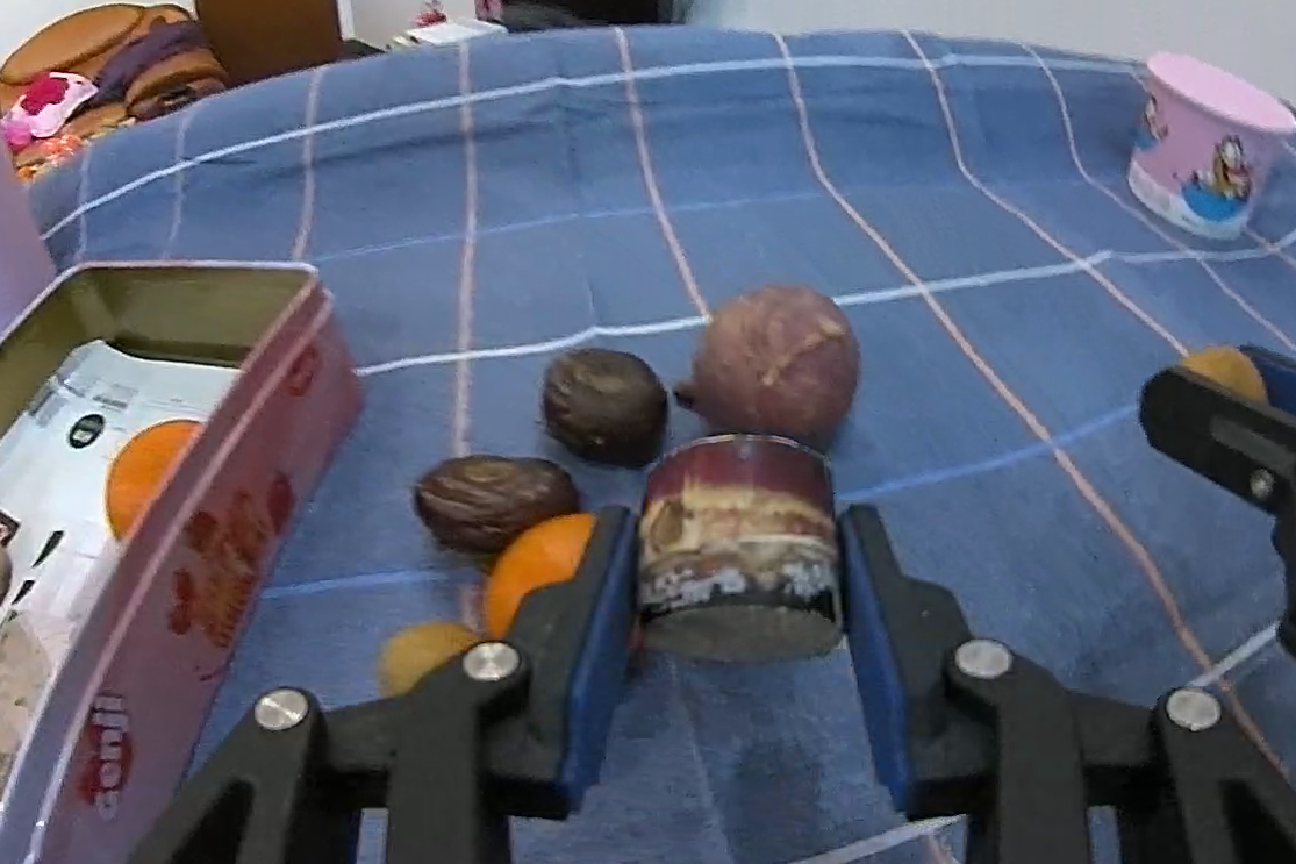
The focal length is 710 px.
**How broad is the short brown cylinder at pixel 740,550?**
3.1 cm.

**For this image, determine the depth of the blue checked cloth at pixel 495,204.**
32.2 cm.

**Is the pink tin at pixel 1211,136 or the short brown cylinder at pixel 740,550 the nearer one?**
The short brown cylinder.

